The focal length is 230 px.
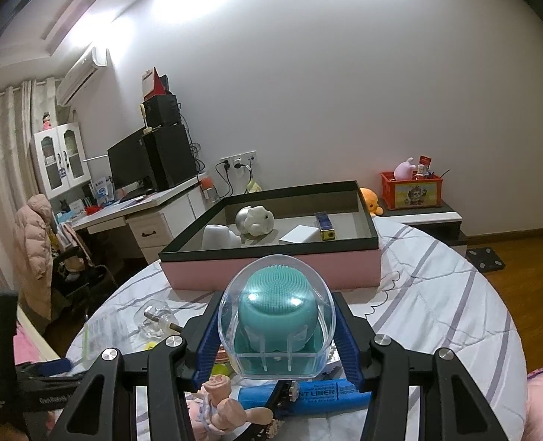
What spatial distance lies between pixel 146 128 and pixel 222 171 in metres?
0.606

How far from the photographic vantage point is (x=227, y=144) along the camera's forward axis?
1.383 metres

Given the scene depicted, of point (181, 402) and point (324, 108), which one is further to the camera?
point (324, 108)

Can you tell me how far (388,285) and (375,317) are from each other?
0.049 meters

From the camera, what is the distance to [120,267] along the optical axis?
1.942 metres

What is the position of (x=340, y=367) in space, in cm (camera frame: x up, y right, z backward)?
(-11.1, 5.2, -14.3)

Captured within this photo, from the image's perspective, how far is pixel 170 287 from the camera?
30.6 cm

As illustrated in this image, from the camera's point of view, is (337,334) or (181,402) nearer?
(181,402)

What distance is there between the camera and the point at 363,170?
4.086 ft

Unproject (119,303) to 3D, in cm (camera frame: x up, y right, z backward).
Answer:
(-12.4, -23.9, -28.3)

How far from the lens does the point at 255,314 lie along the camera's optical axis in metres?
0.094

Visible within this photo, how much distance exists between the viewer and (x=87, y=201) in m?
1.847

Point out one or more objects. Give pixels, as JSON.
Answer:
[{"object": "clear dome case", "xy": [277, 319]}, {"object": "pink tray", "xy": [268, 244]}]

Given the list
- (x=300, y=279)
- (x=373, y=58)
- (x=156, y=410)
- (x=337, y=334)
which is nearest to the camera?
(x=156, y=410)

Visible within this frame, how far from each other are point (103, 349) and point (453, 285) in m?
0.411

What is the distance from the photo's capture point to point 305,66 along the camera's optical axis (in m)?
1.077

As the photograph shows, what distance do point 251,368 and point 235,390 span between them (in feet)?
0.290

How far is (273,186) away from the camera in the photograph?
1.424m
